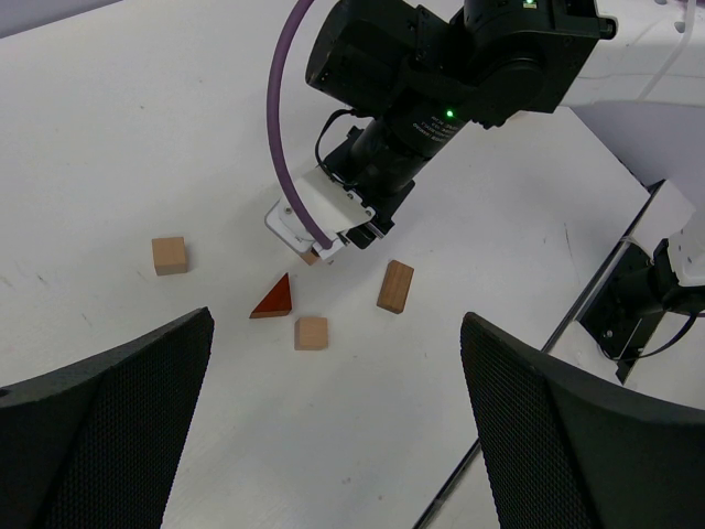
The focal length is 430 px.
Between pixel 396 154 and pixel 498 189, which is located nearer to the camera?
pixel 396 154

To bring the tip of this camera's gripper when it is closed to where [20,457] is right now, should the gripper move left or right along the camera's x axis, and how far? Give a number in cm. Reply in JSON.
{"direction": "left", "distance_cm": 4.5}

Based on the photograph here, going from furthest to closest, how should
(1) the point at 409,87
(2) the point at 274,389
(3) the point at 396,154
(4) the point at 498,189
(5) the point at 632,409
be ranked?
(4) the point at 498,189 > (2) the point at 274,389 > (3) the point at 396,154 > (1) the point at 409,87 > (5) the point at 632,409

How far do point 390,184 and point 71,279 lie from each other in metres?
0.325

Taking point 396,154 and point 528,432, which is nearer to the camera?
point 528,432

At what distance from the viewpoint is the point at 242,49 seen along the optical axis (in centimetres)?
57.7

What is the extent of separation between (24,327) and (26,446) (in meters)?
0.414

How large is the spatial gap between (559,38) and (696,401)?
65.8cm

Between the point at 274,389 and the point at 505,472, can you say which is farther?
the point at 274,389

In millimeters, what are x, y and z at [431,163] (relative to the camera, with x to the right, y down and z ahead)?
(115, -148, 615)

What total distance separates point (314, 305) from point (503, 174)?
369 millimetres

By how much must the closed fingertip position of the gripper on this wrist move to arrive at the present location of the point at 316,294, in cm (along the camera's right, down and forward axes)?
(-3.3, 1.4, 34.6)

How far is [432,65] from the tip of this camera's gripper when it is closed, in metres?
0.187

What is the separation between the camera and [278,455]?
0.427 m

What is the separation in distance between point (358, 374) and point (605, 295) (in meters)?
0.396

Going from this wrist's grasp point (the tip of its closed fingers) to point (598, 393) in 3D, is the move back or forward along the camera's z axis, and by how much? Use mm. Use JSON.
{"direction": "back", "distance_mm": 71}

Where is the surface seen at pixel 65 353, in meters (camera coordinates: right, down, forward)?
(-0.267, 0.080, 0.398)

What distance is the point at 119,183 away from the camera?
0.466m

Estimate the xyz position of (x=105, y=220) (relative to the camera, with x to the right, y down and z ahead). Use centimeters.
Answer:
(-25.8, -4.9, 44.8)

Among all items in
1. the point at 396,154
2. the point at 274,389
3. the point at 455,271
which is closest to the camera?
the point at 396,154

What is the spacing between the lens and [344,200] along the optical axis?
1.098 ft

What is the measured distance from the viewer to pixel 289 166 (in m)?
0.540

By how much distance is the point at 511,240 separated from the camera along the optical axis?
24.25 inches

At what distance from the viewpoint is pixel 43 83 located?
18.67 inches

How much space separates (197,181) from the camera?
0.495 meters

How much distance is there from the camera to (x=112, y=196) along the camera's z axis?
459 mm

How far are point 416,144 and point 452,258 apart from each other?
284mm
